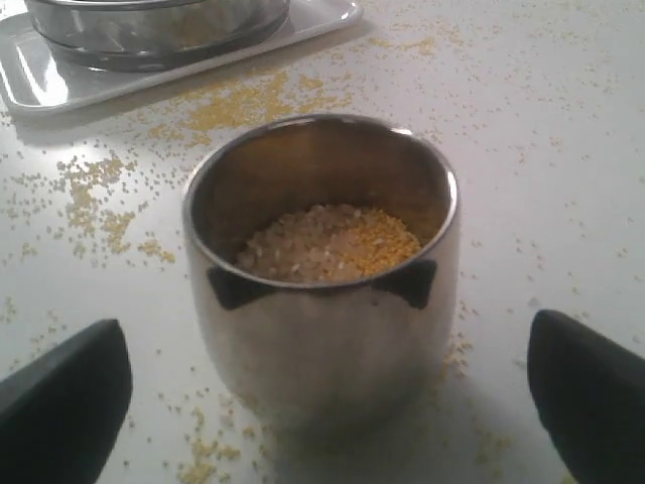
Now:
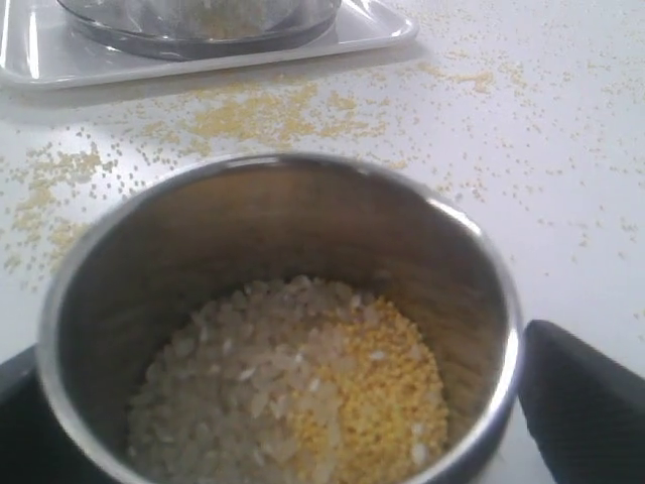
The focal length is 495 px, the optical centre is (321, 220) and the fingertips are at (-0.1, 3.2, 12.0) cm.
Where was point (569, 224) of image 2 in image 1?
[510, 148]
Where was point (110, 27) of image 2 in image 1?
[93, 51]
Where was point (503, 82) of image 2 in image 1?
[443, 43]
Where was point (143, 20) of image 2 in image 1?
[124, 40]
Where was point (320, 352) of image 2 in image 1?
[340, 247]
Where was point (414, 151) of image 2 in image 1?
[379, 113]
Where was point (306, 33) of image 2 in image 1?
[268, 28]
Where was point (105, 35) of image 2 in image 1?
[89, 58]
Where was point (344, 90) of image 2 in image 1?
[310, 72]
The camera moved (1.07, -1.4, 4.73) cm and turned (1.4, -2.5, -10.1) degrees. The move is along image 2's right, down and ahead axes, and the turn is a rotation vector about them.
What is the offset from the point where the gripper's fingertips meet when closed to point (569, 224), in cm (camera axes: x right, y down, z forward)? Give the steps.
Same point in image 1: (510, 148)
Lens distortion: small
With the camera's turn undone = (510, 148) rotated by (-1.4, 2.5, 10.1) degrees = (543, 196)
Disparity in y = 196 − 224 = -28 px
Pixels from centre = 196 − 220 = -24 px
Depth = (focal length × move down − pixels from centre × move ahead) ÷ disparity = (495 × (-1.4) − (-24) × 4.73) ÷ (-28) = (-693 − (-113.52)) ÷ (-28) = -579.48 ÷ (-28) = 20.7 cm
Right of the camera = (x − centre x) × depth ÷ focal length = (569 − 321) × 20.7 ÷ 495 = 10.4 cm
Down from the camera = (y − centre y) × depth ÷ focal length = (224 − 220) × 20.7 ÷ 495 = 0.2 cm
From the fingertips = (right, down, depth) − fingertips = (10.4, 0.2, 20.7) − (-0.1, 3.2, 12.0) = (10.5, -3.0, 8.7) cm
Is that point where the fingertips would close? no
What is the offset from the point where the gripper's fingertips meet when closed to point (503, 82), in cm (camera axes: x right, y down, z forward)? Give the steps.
Same point in image 1: (443, 43)
Lens distortion: small, but there's too little parallax to triangulate reliably
Estimated depth ≈ 31.4 cm
Right of the camera ≈ 11.4 cm
Down from the camera ≈ -8.7 cm
From the fingertips = (right, down, depth) − fingertips = (11.4, -8.7, 31.4) − (-0.1, 3.2, 12.0) = (11.5, -11.9, 19.4) cm
Is that point where the fingertips would close? no
